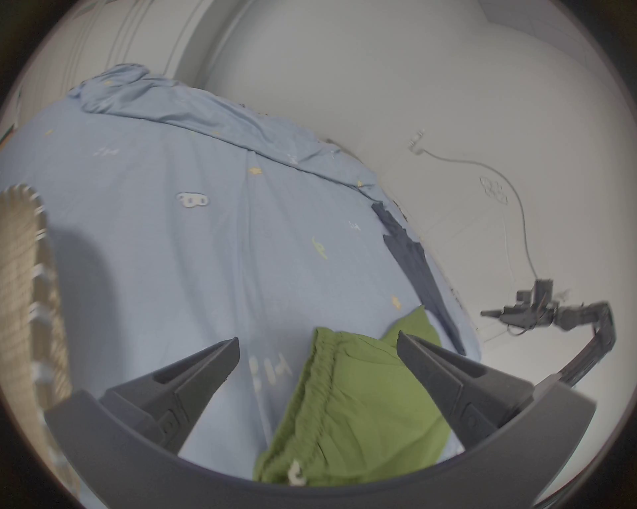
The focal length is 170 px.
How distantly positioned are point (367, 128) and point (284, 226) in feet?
5.658

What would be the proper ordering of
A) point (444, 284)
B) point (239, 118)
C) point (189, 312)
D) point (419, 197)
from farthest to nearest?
point (419, 197) > point (444, 284) > point (239, 118) > point (189, 312)

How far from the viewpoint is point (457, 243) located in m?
0.835

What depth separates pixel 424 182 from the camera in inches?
39.89

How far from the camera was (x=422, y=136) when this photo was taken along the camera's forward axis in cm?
102.0

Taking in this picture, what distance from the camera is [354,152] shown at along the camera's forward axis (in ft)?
5.415

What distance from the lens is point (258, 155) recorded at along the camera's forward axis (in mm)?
435

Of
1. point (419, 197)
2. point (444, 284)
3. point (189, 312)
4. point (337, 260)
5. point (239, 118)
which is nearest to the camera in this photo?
point (189, 312)

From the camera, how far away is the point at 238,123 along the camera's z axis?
0.403m

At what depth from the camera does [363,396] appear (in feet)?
0.514

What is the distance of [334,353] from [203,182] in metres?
0.337

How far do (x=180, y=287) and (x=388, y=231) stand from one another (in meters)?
0.694

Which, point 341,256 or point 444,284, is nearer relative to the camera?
point 341,256

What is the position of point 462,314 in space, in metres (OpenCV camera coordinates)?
(0.741, 0.309, 0.696)

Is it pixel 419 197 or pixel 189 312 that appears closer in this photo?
pixel 189 312

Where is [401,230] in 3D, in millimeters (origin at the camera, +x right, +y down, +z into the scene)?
(350, -101, 678)

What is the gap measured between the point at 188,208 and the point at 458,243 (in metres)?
1.178

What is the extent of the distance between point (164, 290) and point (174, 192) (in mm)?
160

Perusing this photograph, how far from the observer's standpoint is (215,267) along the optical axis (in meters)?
0.189

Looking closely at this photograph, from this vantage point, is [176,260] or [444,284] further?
[444,284]

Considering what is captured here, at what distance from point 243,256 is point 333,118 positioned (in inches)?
64.67

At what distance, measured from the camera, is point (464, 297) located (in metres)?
0.766

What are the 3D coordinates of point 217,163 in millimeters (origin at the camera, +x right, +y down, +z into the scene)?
(-214, -194, 306)
